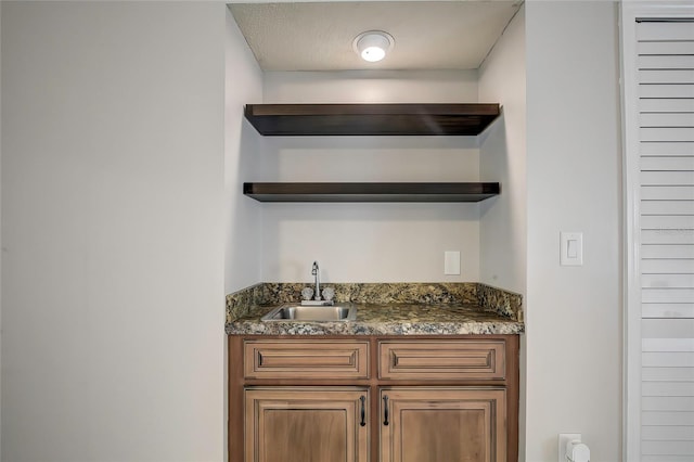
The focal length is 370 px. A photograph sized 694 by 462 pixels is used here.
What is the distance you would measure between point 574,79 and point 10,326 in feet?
8.11

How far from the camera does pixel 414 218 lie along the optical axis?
6.73 feet

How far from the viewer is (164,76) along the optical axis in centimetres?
150

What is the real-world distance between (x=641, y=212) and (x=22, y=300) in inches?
97.9

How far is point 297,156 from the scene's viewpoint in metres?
2.06

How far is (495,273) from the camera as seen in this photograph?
1.80 meters

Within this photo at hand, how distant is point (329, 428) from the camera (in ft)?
4.83

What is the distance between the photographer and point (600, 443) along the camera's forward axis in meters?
1.44

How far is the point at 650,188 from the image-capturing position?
1432 millimetres

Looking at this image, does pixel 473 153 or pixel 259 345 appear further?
pixel 473 153

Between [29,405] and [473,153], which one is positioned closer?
[29,405]

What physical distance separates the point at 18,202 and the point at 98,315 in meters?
0.57

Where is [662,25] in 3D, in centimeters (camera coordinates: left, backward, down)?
(-124, -145, -81)

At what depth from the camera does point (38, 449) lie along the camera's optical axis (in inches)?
58.7

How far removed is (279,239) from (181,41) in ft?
3.38

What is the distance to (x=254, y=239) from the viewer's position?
1953 mm

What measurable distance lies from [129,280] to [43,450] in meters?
0.77

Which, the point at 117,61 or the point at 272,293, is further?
the point at 272,293

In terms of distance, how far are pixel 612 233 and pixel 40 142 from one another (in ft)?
7.61

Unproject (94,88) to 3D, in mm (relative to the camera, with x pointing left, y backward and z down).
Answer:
(1027, -1504, -581)

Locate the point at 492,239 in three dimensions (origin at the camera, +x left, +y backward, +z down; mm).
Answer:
(-723, -1832, 40)
